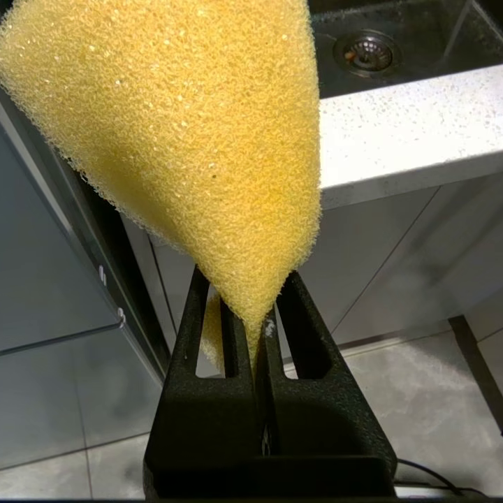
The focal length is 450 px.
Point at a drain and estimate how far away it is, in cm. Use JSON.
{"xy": [367, 51], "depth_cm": 79.1}
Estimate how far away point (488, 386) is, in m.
1.071
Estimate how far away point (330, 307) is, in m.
0.743
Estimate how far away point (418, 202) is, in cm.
47.2
